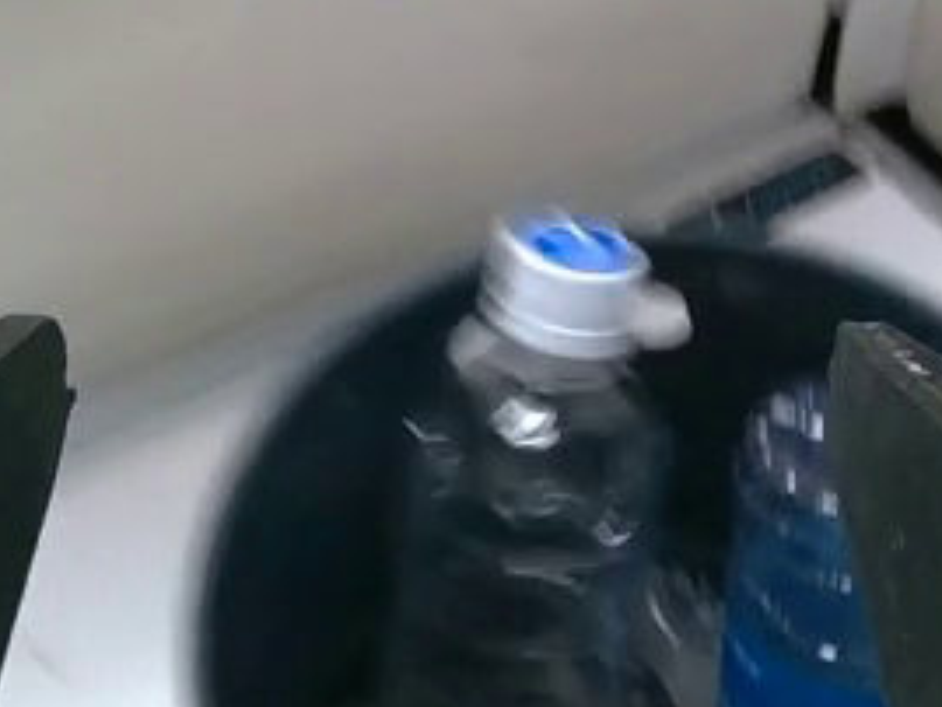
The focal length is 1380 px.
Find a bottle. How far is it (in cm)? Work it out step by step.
Position in the image: (541, 449)
Edges: (395, 602), (628, 632)
Size in the image = √((628 - 395)² + (632 - 602)²) = 235 px
Physical size ≈ 6.0 cm
Depth = focal length × physical size / size in the image = 1380 × 6.0 / 235 = 35.2 cm
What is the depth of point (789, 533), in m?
0.30
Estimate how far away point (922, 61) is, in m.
0.76
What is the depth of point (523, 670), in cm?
34.8
